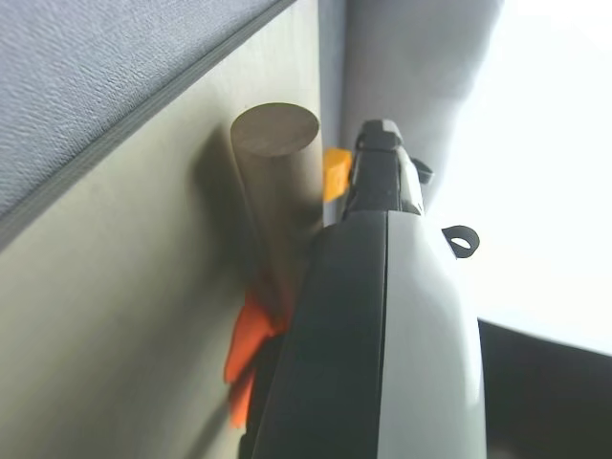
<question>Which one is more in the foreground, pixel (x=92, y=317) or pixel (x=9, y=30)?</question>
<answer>Pixel (x=9, y=30)</answer>
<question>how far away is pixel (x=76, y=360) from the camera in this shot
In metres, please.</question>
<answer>Approximately 0.066 m</answer>
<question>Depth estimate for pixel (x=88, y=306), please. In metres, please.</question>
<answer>Approximately 0.066 m</answer>
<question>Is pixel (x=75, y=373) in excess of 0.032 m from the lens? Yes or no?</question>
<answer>Yes</answer>
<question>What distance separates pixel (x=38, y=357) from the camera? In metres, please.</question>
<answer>Approximately 0.058 m</answer>
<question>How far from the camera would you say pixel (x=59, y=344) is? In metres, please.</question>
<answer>Approximately 0.061 m</answer>
